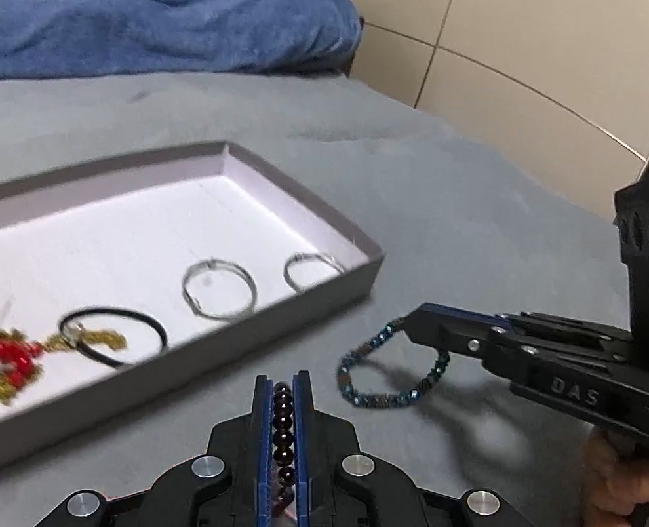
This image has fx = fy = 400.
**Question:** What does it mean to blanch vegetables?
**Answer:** Boil briefly, then cool in ice water

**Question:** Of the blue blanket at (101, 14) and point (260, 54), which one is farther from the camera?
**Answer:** point (260, 54)

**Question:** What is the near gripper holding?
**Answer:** It is holding a dark beaded bracelet between its jaws.

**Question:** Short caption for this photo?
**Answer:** Grippers sorting bracelets beside a tray

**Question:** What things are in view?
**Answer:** Bracelets, tray, two grippers, blue cloth, tiles, a hand

